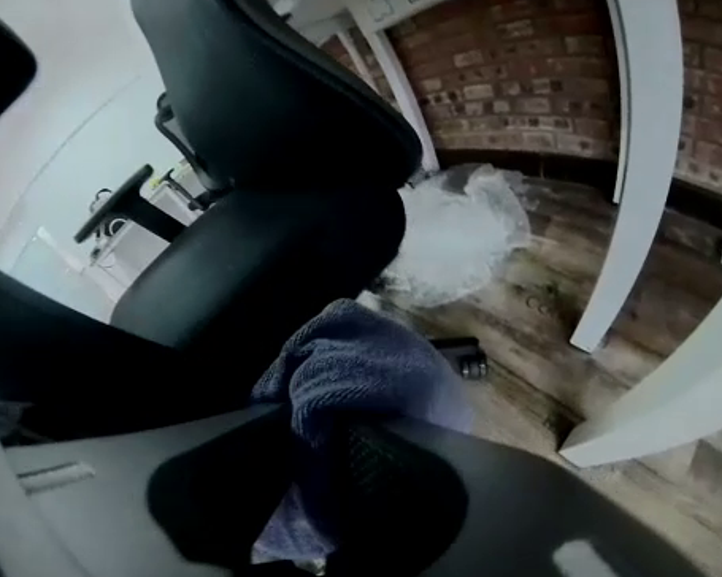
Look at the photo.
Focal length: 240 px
Q1. Which one is more distant from the lens: the point at (510, 289) or the blue-grey cloth at (353, 368)?
A1. the point at (510, 289)

Q2. Which one is more distant from the lens: the point at (533, 324) or the point at (451, 81)?
A2. the point at (451, 81)

Q3. Which one is more distant from the lens: the point at (410, 273) or the point at (491, 319)?
A3. the point at (410, 273)

Q4. Which one is more distant from the lens: the point at (121, 206) or the point at (314, 328)?
A4. the point at (121, 206)

Q5. Estimate, in the real 3D scene, the distance from the point at (121, 206) to the blue-grey cloth at (353, 368).
A5. 56.8 cm

